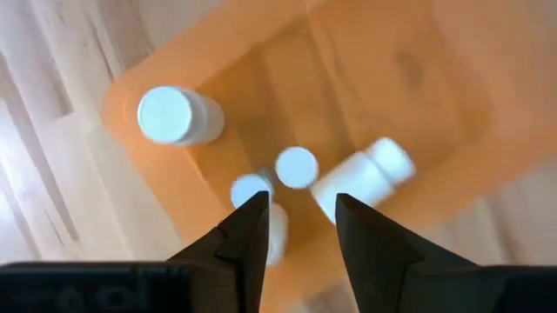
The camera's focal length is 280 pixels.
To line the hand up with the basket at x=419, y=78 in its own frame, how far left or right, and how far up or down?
The sideways and vertical offset from the gripper's axis to the basket at x=419, y=78 is 10.0cm to the right and 3.9cm up.
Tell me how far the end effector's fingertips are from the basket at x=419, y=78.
The Euclidean distance from the gripper fingertips to the basket at x=419, y=78 is 17.4cm.
